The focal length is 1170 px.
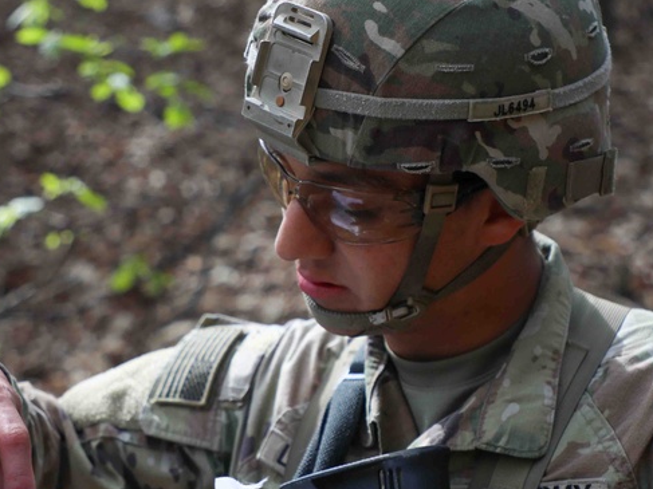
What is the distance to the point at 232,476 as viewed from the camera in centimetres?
231

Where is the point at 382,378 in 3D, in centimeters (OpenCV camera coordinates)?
(11, 26, 224)

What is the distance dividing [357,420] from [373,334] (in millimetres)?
164

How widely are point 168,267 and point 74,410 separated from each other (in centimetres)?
417

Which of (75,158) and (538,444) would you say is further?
(75,158)

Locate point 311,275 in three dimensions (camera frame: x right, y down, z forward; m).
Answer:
(-0.03, 0.06, 2.10)

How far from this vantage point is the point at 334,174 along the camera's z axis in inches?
81.2

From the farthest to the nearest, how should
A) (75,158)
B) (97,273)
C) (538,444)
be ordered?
(75,158)
(97,273)
(538,444)

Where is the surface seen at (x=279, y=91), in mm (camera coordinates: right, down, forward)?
(-82, -268, 2075)

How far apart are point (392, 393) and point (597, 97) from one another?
68cm

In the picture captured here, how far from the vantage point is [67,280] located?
6.53 meters

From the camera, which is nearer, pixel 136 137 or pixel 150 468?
pixel 150 468

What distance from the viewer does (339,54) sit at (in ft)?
6.70

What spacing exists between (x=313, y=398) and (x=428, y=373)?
24 cm

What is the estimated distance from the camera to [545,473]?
1982 mm

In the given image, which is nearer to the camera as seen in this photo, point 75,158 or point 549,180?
point 549,180

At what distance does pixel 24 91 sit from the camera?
228 inches

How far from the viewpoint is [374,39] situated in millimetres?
2013

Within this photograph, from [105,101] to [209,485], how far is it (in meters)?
6.95

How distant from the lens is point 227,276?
20.9 ft

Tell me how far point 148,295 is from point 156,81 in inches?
65.5

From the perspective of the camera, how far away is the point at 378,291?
2.08 metres

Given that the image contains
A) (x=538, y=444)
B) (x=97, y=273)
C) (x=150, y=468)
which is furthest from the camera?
(x=97, y=273)
